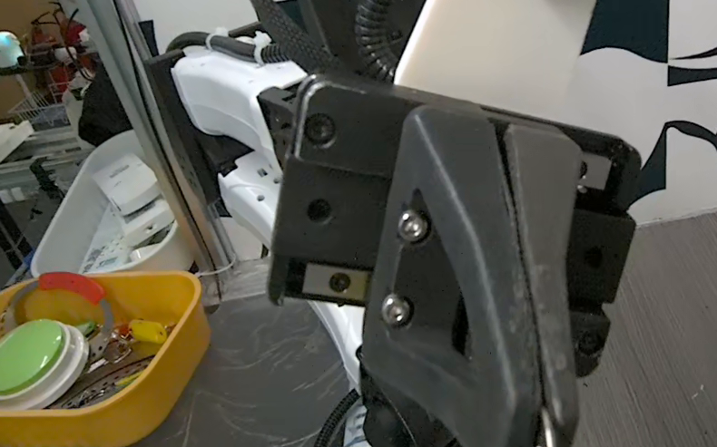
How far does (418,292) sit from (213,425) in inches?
19.76

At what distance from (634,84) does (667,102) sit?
0.161 feet

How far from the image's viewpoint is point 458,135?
5.58 inches

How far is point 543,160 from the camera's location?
0.460 ft

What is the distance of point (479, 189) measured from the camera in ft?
0.423

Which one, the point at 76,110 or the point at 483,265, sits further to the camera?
the point at 76,110

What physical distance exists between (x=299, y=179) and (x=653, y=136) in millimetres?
629

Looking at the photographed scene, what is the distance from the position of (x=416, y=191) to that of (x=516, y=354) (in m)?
0.054

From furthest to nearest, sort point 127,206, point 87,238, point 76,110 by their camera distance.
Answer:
point 76,110, point 87,238, point 127,206

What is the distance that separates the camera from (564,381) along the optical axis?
0.322 ft

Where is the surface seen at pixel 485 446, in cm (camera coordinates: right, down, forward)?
(2.2, 3.5, 10.5)

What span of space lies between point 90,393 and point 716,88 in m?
0.713

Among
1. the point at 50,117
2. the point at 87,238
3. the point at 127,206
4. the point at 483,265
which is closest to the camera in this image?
the point at 483,265

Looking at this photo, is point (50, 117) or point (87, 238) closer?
point (87, 238)

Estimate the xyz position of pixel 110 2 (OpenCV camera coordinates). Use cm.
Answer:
(-21.8, -19.6, 61.8)

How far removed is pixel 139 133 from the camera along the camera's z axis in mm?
688

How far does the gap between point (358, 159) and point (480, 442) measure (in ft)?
0.246

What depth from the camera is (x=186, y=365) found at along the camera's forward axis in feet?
2.143

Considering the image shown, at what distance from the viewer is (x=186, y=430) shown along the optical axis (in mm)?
623

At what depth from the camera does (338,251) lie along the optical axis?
0.575 ft

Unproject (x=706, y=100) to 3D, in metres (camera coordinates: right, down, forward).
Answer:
(0.407, -0.134, 0.638)

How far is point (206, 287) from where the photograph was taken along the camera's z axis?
77.3 centimetres

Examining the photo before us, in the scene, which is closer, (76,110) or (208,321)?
(208,321)
